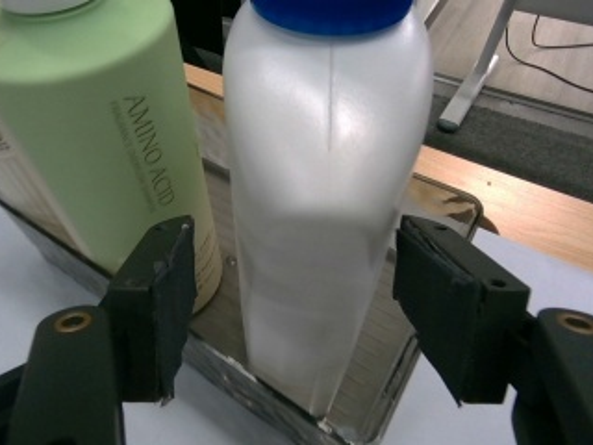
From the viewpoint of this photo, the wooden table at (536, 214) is 0.357m away.
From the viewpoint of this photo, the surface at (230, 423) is 0.227m away.
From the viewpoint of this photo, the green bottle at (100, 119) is 0.134m away.
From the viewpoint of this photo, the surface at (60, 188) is 0.155m away.
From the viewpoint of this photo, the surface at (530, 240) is 0.340m away.
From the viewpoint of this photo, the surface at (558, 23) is 1.807m away.
